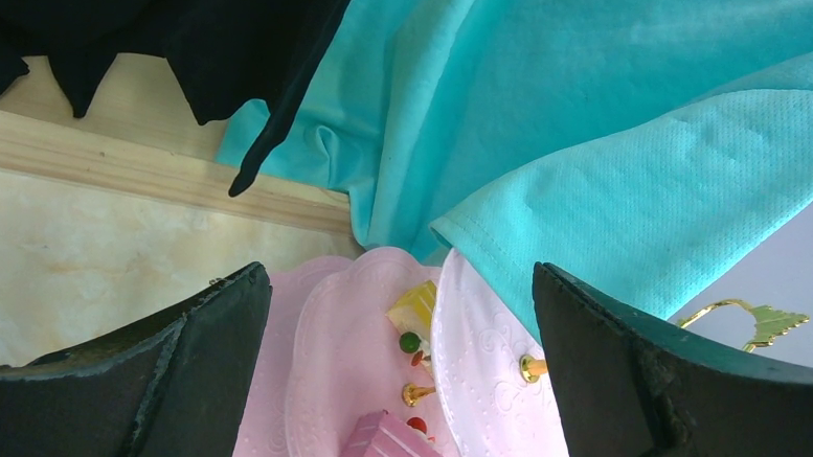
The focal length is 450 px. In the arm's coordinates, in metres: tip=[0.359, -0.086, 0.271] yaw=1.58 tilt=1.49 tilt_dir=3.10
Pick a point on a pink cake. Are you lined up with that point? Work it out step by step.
Pink cake: at (384, 443)
Going straight down, the gripper lands at: (206, 409)
Gap right in the picture ≈ 0.072 m
Gap up in the picture ≈ -0.032 m
Picture right, in the arm's axes = (cos(yaw), sin(yaw)) = (cos(1.58), sin(1.58)) = (-0.009, 1.000)
Picture up, in the arm's axes = (-sin(yaw), cos(yaw)) = (-1.000, -0.009)
Move = gap right × picture right + gap up × picture up = 0.072 × (-0.009, 1.000) + (-0.032) × (-1.000, -0.009) = (0.031, 0.072) m
Target = tip + move = (0.359, -0.086) + (0.031, 0.072) = (0.390, -0.014) m
Length of the move = √(0.031² + 0.072²) = 0.078 m
Lined up (within 0.02 m)? 0.078 ≥ 0.02, so no
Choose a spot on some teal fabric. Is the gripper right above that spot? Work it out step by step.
Teal fabric: at (498, 62)
Going straight down, the gripper lands at: (206, 409)
Gap right in the picture ≈ 0.092 m
Gap up in the picture ≈ 0.197 m
Picture right, in the arm's axes = (cos(yaw), sin(yaw)) = (cos(1.58), sin(1.58)) = (-0.009, 1.000)
Picture up, in the arm's axes = (-sin(yaw), cos(yaw)) = (-1.000, -0.009)
Move = gap right × picture right + gap up × picture up = 0.092 × (-0.009, 1.000) + 0.197 × (-1.000, -0.009) = (-0.198, 0.090) m
Target = tip + move = (0.359, -0.086) + (-0.198, 0.090) = (0.161, 0.004) m
Length of the move = √((-0.198)² + 0.090²) = 0.217 m
Lined up (within 0.02 m)? 0.217 ≥ 0.02, so no
